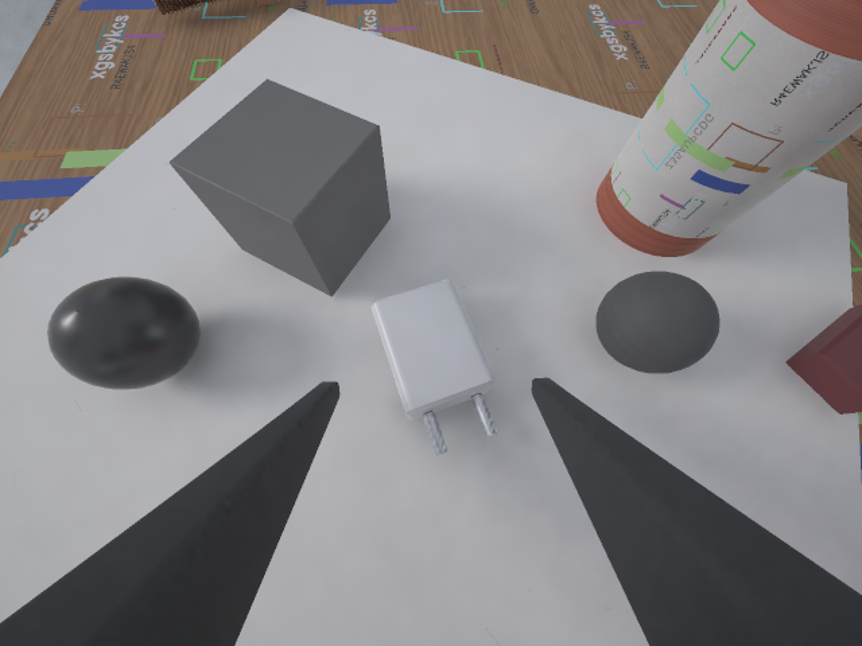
- how much further forward from the jaw tips to the surface at (282, 261)
Options: 1.4 inches | 2.8 inches
- 1.4 inches
- Along the gripper's axis, how far is the charger at pixel (434, 355) ahead of the jaws?
- 0.2 inches
- Needed: the hand-frame displacement taking the fingertips to the ball at pixel (124, 333).
Options: right 3.8 inches / up 0.9 inches / back 0.3 inches | left 3.8 inches / up 0.9 inches / back 0.3 inches | left 3.8 inches / down 0.9 inches / back 0.3 inches | right 3.8 inches / down 0.9 inches / back 0.3 inches
- left 3.8 inches / up 0.9 inches / back 0.3 inches
- Under 1 inch from my fingertips to the cube at pixel (292, 182)?
Options: No | Yes
- No
- Figure out the distance from the fingertips to the bottle at pixel (737, 121).
Options: 3.5 inches | 7.5 inches | 5.1 inches | 10.9 inches
- 5.1 inches
- What is the separation between the fingertips and the ball at pixel (657, 322)?
Options: 6.1 inches | 3.0 inches | 1.5 inches | 0.8 inches
- 3.0 inches
